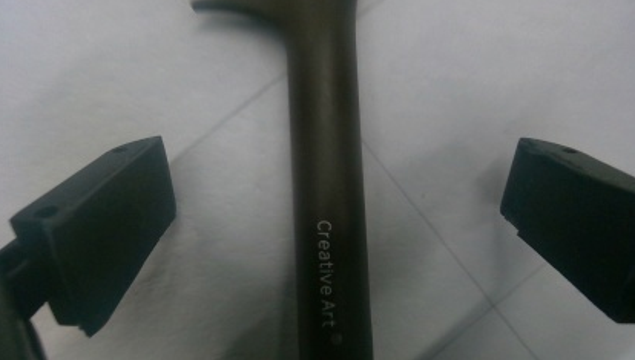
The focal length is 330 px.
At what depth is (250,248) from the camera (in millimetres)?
97

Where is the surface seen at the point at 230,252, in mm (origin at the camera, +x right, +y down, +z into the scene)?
(-25, 21, 97)

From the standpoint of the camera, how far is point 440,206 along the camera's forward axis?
0.10m

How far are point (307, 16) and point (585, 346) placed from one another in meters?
0.12

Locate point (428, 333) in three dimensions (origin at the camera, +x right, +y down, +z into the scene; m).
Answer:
(0.033, 0.045, 0.098)

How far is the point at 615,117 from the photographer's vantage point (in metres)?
0.10

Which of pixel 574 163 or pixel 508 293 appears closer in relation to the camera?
pixel 574 163

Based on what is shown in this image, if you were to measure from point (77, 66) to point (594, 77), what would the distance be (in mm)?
153

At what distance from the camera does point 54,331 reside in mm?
89

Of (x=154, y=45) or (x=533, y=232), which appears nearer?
(x=533, y=232)

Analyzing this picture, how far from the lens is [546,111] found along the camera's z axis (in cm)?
9.8

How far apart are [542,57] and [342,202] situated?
78mm

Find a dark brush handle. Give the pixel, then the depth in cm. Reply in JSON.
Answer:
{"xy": [329, 172], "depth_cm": 7.4}

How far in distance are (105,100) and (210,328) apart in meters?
0.07

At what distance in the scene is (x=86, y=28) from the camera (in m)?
0.10

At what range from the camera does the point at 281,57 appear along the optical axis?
9.7cm

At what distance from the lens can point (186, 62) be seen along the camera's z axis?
0.10 meters
